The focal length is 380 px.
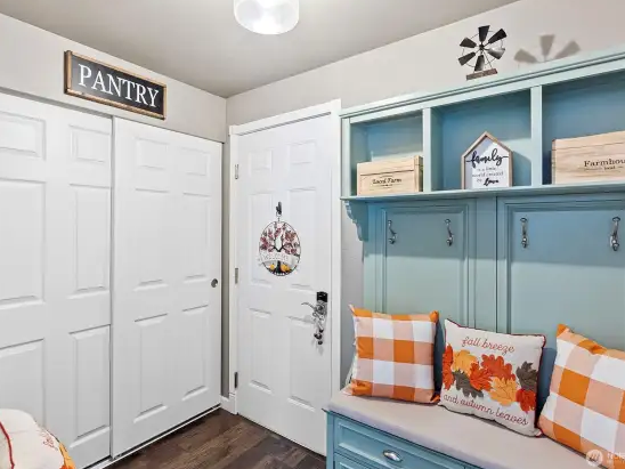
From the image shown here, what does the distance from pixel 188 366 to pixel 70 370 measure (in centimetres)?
77

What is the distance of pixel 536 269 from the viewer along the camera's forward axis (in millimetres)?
1614

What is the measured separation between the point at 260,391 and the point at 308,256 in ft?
3.47

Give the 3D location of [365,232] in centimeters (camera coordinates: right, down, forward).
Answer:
(29, -1, 208)

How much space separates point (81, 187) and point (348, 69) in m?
1.66

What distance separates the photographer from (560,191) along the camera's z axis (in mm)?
1459

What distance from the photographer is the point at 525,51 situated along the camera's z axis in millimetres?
1678

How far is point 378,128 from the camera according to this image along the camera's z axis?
2.05 m

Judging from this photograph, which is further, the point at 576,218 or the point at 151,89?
the point at 151,89

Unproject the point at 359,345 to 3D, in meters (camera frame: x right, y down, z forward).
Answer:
(0.22, 0.52, 1.79)

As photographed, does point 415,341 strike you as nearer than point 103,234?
Yes

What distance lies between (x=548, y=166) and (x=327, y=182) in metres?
1.13

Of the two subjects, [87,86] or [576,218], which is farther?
[87,86]

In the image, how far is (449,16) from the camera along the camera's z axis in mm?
1803

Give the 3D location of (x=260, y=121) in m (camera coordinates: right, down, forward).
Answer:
(-0.36, -0.78, 2.61)

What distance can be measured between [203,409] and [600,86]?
2.94 m

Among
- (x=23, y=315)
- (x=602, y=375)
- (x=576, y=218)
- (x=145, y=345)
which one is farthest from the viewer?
(x=145, y=345)

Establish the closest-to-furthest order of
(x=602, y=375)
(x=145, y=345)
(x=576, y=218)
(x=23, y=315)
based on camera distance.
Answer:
(x=602, y=375), (x=576, y=218), (x=23, y=315), (x=145, y=345)

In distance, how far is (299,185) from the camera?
7.91 ft

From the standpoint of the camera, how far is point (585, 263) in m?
1.51

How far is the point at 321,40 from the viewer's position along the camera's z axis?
201 cm

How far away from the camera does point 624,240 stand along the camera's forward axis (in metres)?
1.44

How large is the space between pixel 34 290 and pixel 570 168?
8.02 feet
